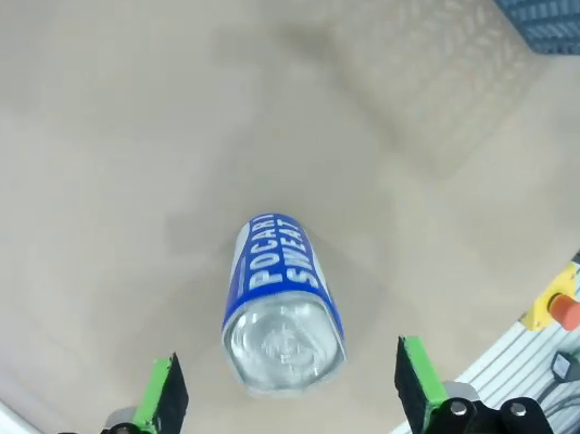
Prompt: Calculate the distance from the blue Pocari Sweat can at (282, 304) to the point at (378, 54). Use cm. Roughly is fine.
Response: Around 18 cm, point to point.

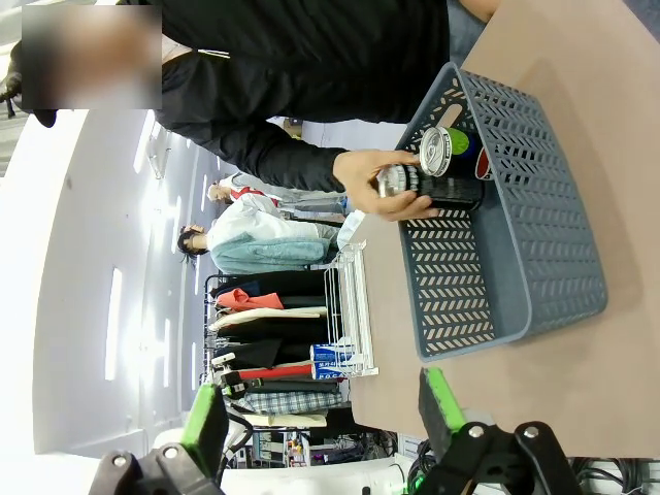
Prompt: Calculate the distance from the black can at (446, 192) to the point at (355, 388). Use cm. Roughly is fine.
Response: Around 97 cm, point to point.

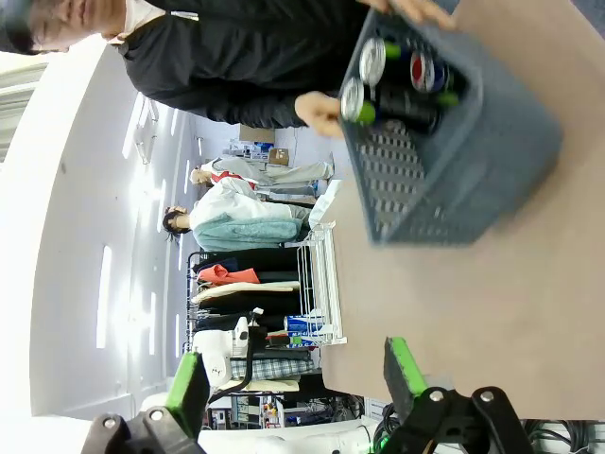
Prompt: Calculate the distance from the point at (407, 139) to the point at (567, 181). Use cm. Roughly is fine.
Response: Around 31 cm, point to point.

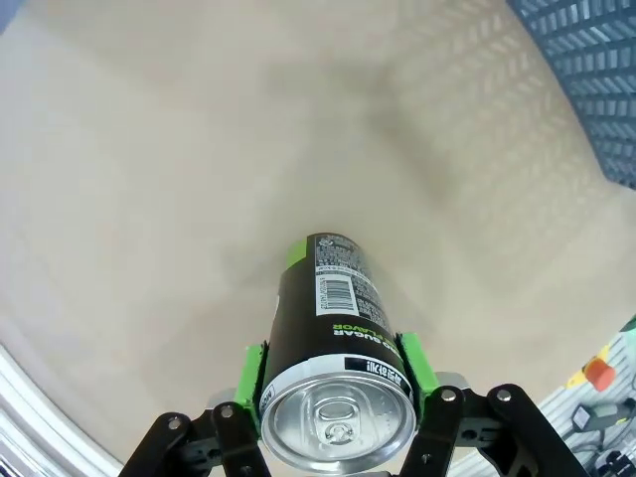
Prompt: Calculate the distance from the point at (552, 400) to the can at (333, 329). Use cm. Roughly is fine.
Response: Around 56 cm, point to point.

